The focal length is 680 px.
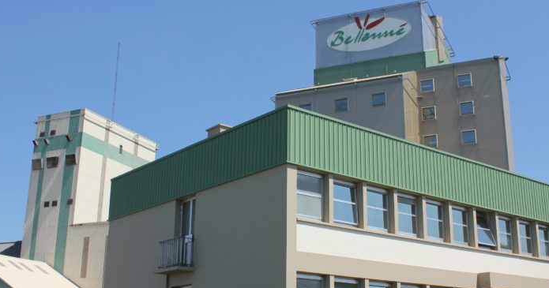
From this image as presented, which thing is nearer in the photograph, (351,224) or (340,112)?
(351,224)

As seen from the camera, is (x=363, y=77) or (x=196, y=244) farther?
(x=363, y=77)

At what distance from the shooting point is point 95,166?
148 ft

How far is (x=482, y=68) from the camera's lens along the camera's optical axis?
50.0 m

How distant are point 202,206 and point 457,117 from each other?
32.0 metres

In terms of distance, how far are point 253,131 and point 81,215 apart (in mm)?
25130

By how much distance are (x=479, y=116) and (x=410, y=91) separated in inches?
213

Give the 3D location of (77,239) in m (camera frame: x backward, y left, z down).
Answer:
(-39.41, 11.18, 5.41)

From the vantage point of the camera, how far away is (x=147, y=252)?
1012 inches

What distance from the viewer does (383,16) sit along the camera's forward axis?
51.7m

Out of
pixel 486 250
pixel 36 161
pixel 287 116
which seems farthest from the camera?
pixel 36 161

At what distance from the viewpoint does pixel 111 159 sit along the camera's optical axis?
4662cm

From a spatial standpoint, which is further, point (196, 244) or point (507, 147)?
point (507, 147)

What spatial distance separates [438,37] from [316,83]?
1064cm

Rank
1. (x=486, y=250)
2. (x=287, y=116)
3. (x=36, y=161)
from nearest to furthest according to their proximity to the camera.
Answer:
(x=287, y=116) → (x=486, y=250) → (x=36, y=161)

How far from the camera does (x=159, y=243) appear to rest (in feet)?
79.2

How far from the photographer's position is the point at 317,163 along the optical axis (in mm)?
20224

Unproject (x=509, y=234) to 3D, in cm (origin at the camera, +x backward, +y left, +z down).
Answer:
(-2636, -914, 354)

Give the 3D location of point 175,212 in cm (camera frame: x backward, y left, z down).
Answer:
(-2432, 347, 242)

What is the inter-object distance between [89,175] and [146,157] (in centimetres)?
662

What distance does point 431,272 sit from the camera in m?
22.4

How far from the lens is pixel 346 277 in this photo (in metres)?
20.2

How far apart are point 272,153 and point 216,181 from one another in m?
3.12
